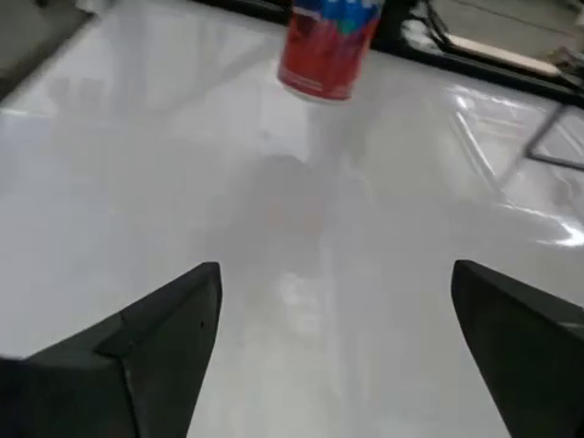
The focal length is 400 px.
Q: Find the depth of point (46, 332). In millimeters, please. Roughly is fine.
A: About 202 millimetres
Q: Find the depth of point (147, 23). In millimeters, please. Roughly is fine.
A: About 470 millimetres
Q: Find the depth of point (3, 232). In millimeters, please. Roughly is fine.
A: About 236 millimetres
Q: Find the depth of point (205, 119). In millimeters, please. Roughly is fine.
A: About 359 millimetres
Q: Find the depth of point (183, 305). In millimeters, please. Roughly is fine.
A: About 80 millimetres
Q: Find the depth of point (464, 195). In millimeters, please. Roughly is fine.
A: About 370 millimetres
